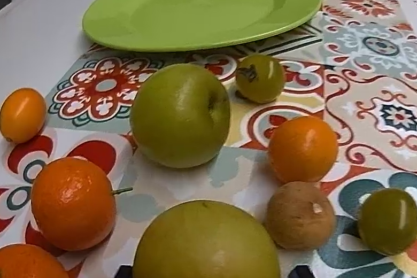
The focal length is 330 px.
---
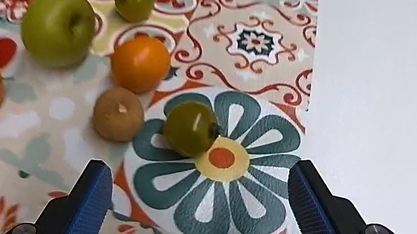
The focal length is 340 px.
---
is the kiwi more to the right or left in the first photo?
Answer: Right
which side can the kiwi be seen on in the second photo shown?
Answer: Left
